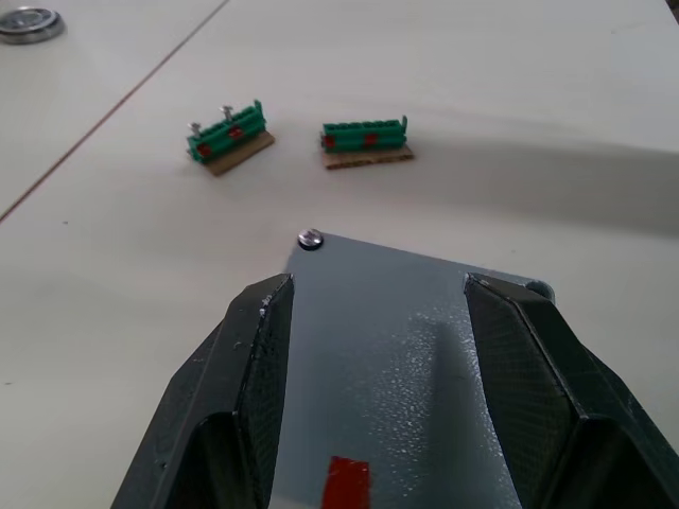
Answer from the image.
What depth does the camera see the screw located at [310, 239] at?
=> 0.122 meters
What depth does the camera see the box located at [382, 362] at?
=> 0.099 meters
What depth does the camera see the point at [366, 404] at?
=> 0.092 meters
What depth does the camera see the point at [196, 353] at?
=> 0.068 meters
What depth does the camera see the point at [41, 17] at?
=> 0.349 meters
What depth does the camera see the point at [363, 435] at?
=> 0.088 meters
